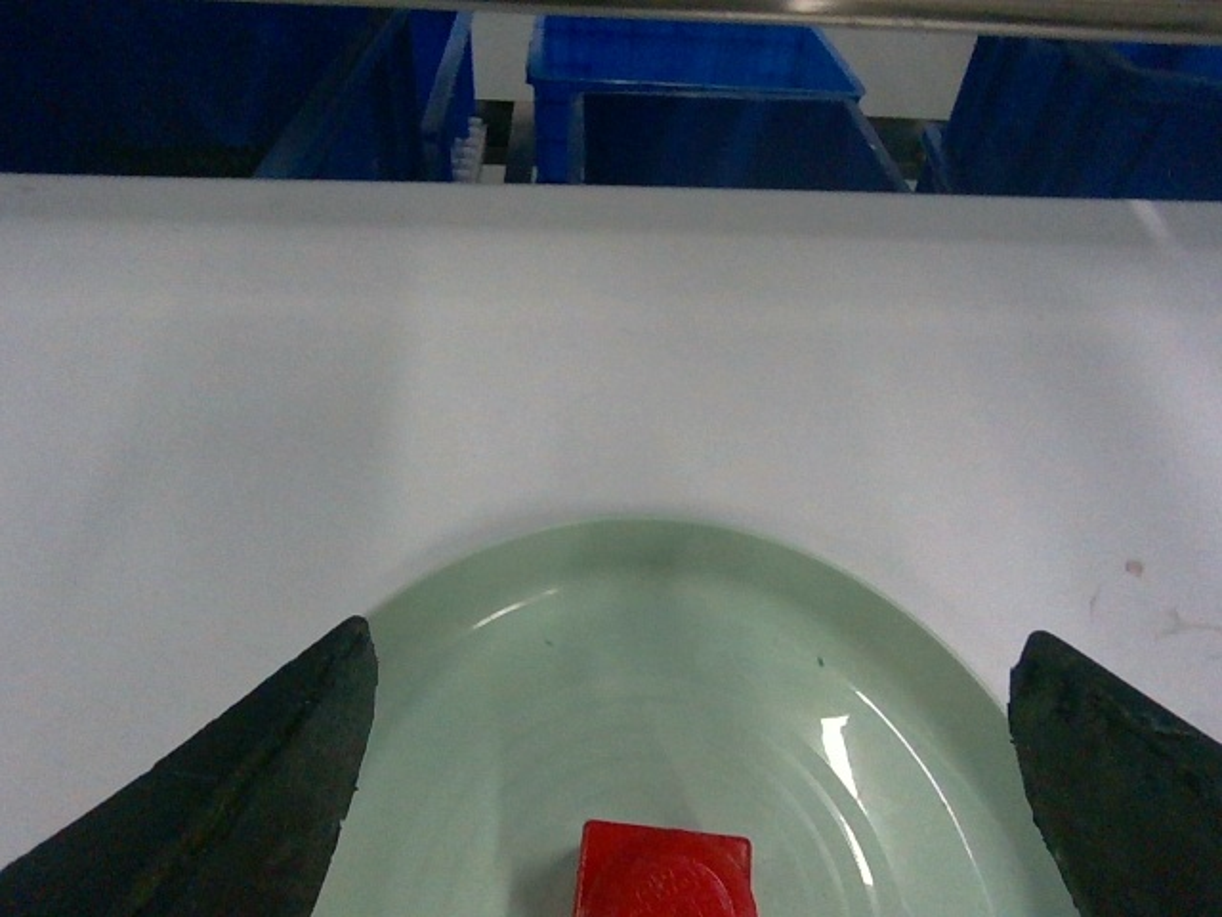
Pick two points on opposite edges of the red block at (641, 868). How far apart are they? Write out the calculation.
True size ~ 2.8 cm
Endpoints: (579, 868), (751, 868)
Size in pixels = 751 - 579 = 172 px
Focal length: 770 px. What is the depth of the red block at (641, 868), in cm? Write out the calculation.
Distance from the camera = focal length * true size / size in pixels = 770 * 2.8 / 172 = 12.5 cm
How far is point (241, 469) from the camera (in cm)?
21.7
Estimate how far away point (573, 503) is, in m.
0.21
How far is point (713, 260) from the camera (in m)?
0.28
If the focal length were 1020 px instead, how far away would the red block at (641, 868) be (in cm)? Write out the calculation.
Distance from the camera = focal length * true size / size in pixels = 1020 * 2.8 / 172 = 16.6 cm
